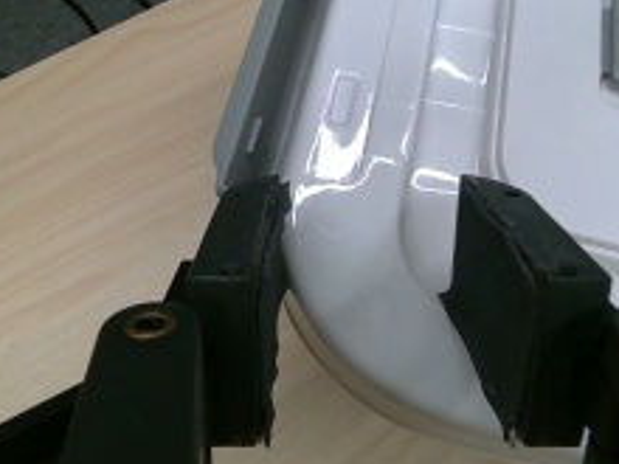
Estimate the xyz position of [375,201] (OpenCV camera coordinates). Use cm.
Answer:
(1.5, -0.7, 13.6)

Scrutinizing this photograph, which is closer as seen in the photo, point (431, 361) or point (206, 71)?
point (431, 361)

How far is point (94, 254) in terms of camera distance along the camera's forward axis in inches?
9.83

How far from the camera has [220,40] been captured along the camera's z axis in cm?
29.6

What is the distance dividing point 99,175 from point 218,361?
20.6cm

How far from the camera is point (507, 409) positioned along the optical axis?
0.085 metres

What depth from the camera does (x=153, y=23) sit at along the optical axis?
0.300 m

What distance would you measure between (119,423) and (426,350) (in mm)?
67

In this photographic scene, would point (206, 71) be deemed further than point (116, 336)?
Yes

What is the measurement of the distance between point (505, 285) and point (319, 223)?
53 mm

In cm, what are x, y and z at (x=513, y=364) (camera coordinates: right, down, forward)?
(2.7, 1.8, 8.3)

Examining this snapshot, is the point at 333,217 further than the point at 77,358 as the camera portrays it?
No

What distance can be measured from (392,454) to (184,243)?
0.114 m

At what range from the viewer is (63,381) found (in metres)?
0.229

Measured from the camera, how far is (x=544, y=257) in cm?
7.9

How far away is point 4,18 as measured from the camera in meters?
1.110

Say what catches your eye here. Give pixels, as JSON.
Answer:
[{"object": "grey latch", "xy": [274, 60]}]

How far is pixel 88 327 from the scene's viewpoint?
0.779ft
